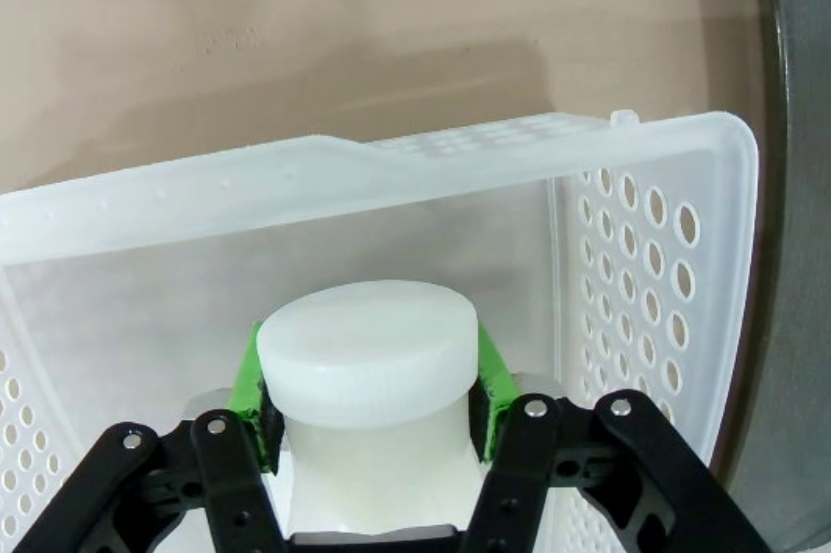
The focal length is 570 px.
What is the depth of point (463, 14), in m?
0.143
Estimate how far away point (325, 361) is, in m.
0.116
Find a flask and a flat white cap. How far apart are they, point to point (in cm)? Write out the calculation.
Flask: pixel (372, 438), depth ≈ 11.2 cm
Flat white cap: pixel (372, 352), depth ≈ 11.6 cm
Gap across the image ≈ 1.8 cm
Depth gap = 11.6 − 11.2 = 0.4 cm
Straight-line distance = √(gap across the image² + depth gap²) = √(1.8² + 0.4²) = 1.8 cm
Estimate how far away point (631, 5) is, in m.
0.140
